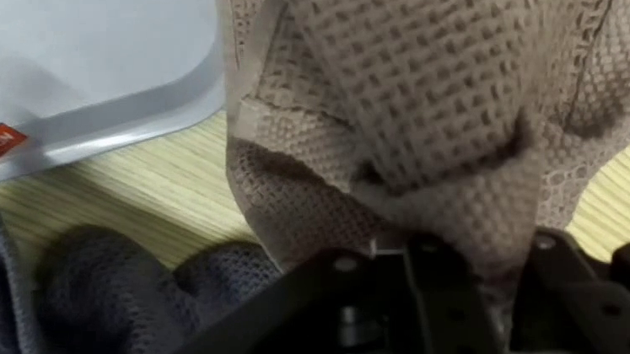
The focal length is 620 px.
Q: distance from camera to the point at 350,80?
A: 12.9 cm
Q: Please identify which of the point at 324,100 and the point at 171,324 is nearest the camera.
A: the point at 324,100
Q: What's the range from the camera to the point at 56,159?
A: 30.2 cm
Q: How far back from the lens is the point at 29,227?
A: 33.4 cm
Q: Estimate the distance that separates the point at 350,80 and the point at 324,100.
A: 2.0 cm
Q: From where this photo was taken, how far away is the point at 161,16?
A: 29.5 cm
Q: What's the length of the vector from the point at 29,227 to the point at 171,324?
A: 9.4 cm
